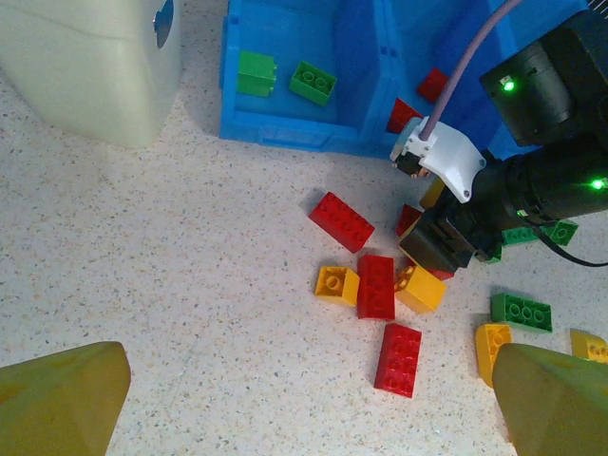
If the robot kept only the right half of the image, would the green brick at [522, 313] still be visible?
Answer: Yes.
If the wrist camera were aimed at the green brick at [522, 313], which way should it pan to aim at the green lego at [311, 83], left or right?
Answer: Left.
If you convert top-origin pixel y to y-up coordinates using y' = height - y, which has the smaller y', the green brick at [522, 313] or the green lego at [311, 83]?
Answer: The green brick.
